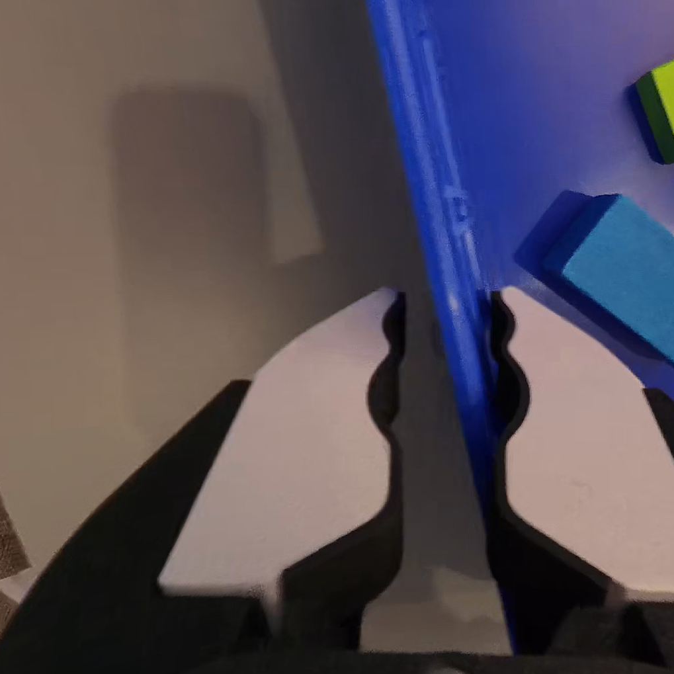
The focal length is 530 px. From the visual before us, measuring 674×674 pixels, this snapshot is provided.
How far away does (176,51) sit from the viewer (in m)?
0.189

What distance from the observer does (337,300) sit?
19.7 cm

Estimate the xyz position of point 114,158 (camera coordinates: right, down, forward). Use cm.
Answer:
(-7.1, -6.1, 20.0)

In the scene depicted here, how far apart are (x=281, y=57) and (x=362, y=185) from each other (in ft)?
0.158

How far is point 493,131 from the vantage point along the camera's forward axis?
0.566 feet

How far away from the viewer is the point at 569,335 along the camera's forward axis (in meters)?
0.101

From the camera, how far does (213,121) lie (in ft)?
0.628

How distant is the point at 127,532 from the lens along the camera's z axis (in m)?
0.076

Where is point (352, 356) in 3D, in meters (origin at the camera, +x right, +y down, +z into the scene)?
(0.004, 0.004, 0.103)

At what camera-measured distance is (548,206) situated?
174 millimetres

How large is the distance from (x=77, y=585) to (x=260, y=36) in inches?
6.67

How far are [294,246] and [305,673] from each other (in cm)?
15.6

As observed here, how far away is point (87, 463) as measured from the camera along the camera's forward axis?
228mm

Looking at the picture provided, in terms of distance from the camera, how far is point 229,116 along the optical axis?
0.190m

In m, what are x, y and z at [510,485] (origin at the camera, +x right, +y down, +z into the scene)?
(0.025, 0.021, 0.073)
